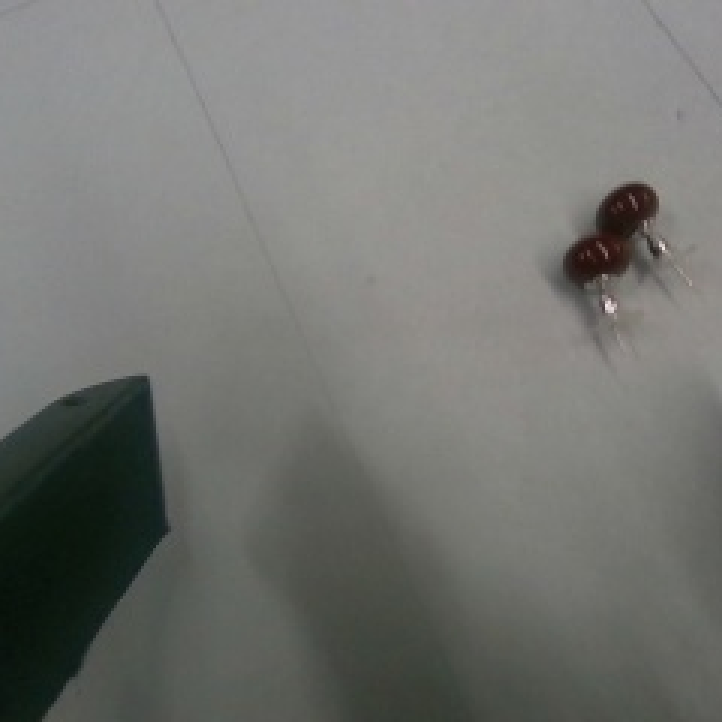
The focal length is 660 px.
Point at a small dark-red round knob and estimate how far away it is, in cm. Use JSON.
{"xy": [630, 206], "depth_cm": 11.1}
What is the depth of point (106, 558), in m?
0.078
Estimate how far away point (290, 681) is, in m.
0.102
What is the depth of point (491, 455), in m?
0.109
